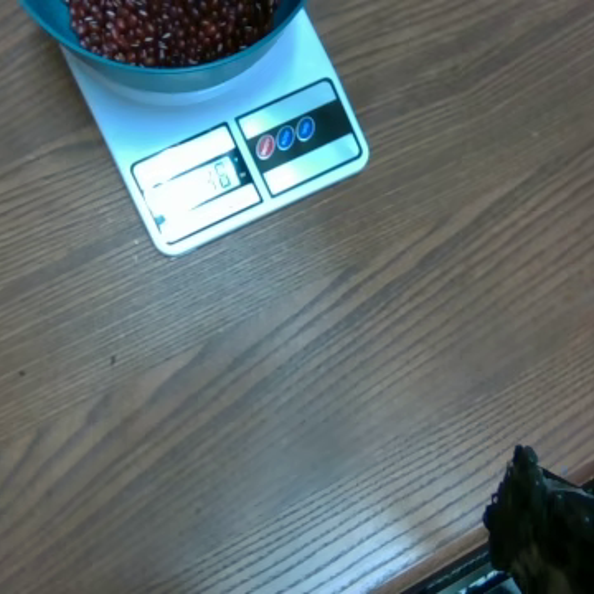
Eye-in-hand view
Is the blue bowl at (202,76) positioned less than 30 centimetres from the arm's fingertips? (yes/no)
Yes.
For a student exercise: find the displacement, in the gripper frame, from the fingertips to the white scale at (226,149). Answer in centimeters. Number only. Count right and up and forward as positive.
(-1.6, 0.8, 27.5)
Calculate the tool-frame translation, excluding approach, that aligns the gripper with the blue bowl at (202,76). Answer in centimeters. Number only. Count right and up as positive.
(-2.6, 5.4)
